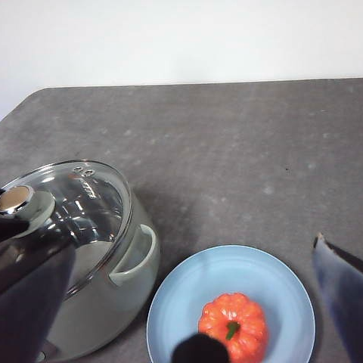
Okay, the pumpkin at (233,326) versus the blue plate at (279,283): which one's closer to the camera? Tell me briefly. The pumpkin, by the look of it.
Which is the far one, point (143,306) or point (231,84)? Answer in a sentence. Point (231,84) lies farther out.
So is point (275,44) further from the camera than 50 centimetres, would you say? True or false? true
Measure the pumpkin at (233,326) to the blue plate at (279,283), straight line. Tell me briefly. Estimated: 10.3 centimetres.
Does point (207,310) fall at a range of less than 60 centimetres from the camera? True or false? true
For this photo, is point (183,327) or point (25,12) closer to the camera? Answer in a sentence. That's point (183,327).
